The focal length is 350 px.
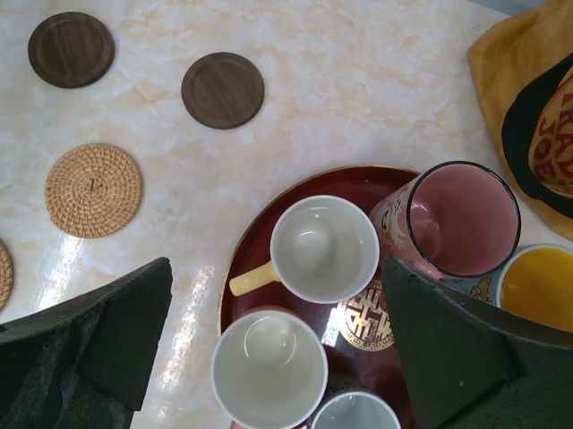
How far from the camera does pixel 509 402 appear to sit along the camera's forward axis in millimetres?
67

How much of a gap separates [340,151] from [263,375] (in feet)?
0.79

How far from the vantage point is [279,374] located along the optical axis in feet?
1.04

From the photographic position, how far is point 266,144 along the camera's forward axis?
380mm

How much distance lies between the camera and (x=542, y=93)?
0.986 feet

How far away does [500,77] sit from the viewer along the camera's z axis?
1.280 ft

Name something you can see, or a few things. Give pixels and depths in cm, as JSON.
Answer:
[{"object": "woven coaster", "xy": [94, 190], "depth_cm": 35.7}, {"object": "yellow-handled cup", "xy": [324, 248], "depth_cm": 33.5}, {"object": "tall pink cup", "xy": [461, 219], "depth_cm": 30.6}, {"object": "red tray", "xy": [235, 267], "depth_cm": 33.8}]

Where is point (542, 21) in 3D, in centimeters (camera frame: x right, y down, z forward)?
(26.6, -20.4, 36.1)

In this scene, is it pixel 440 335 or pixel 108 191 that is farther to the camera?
pixel 108 191

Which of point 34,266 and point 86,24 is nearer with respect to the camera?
point 34,266

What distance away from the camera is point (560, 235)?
1.255 feet

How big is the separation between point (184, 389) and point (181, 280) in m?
0.10

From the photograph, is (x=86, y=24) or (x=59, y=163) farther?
(x=86, y=24)

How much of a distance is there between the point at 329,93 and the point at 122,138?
0.757 feet

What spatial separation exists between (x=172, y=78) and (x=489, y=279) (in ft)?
1.20

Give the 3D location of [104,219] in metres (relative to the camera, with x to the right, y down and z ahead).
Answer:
(-0.184, 0.002, 0.353)

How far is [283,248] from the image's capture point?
276 millimetres

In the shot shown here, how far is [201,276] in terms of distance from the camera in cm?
35.4
